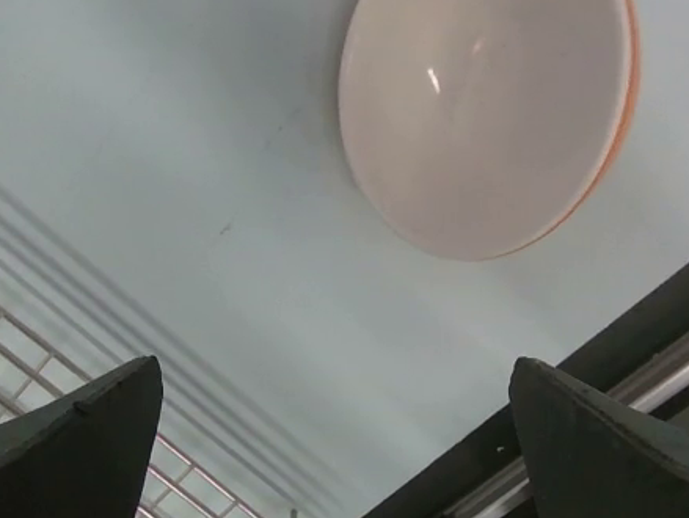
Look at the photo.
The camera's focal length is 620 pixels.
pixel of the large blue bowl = not in the image
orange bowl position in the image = (482, 79)
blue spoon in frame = no
